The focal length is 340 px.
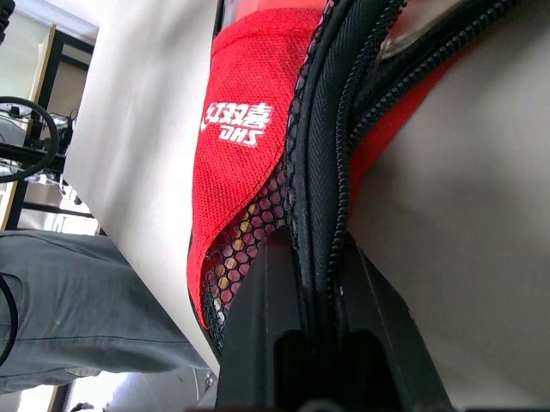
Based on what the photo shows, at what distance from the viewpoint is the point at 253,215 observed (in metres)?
0.100

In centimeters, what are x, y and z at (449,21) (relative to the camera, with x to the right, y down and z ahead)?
(4.2, -4.3, 7.9)

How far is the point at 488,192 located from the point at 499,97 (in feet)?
0.079

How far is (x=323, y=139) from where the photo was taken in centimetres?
7.4

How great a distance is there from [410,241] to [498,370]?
0.120 ft

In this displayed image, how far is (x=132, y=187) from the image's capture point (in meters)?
0.313

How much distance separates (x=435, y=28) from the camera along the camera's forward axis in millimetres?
79

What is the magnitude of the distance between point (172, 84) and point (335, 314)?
26.0 cm

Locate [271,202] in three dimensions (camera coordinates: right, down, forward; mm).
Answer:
(0, -1, 98)

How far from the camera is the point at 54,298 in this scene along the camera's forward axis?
0.559m

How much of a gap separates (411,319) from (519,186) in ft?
0.149

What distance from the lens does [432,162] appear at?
0.095 m

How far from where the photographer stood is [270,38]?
0.120m

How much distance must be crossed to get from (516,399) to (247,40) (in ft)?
0.443

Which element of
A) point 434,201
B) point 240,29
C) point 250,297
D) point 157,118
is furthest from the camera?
point 157,118

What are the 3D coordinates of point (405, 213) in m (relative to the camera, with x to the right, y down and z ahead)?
(0.039, 0.002, 0.099)

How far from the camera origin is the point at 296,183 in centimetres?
7.3

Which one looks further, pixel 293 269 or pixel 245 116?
pixel 245 116

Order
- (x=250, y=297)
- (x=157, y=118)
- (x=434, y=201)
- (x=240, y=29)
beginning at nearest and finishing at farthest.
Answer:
(x=250, y=297), (x=434, y=201), (x=240, y=29), (x=157, y=118)

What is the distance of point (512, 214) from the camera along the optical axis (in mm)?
81

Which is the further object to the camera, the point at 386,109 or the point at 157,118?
the point at 157,118

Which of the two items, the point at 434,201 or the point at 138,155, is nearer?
the point at 434,201
